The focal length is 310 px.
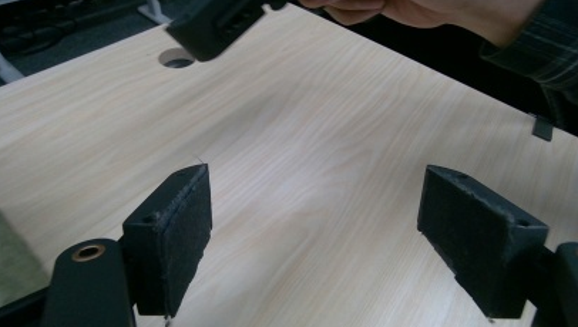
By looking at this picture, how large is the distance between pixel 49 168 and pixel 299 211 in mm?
237

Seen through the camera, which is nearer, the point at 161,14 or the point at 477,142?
the point at 477,142

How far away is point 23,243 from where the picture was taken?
24.1 cm

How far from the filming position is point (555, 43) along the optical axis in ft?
0.635

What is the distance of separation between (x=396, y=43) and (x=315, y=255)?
1.456 feet

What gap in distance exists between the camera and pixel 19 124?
0.315m

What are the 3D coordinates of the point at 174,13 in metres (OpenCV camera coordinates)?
(-0.659, -0.865, 1.773)

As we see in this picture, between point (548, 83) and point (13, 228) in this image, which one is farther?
point (13, 228)

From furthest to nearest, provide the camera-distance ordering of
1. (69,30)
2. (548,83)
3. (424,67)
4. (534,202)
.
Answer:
(69,30) → (424,67) → (534,202) → (548,83)

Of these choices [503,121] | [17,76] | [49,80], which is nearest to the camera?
[49,80]

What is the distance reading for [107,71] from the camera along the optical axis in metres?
0.380

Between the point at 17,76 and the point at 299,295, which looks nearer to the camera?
the point at 299,295

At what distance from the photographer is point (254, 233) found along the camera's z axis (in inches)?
10.54

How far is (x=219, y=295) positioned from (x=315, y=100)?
0.253 meters

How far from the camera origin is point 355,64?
45.3 centimetres

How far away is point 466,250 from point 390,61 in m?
0.439

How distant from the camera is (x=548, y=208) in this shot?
0.320m

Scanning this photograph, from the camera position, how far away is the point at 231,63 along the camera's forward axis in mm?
421

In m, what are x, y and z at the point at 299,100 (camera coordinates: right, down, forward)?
(0.013, -0.079, 0.387)

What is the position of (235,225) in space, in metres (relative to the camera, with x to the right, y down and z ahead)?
(-0.047, 0.054, 0.271)

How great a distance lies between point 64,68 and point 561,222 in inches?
22.85

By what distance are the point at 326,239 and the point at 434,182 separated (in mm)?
190

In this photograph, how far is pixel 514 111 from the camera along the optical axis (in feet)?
1.378
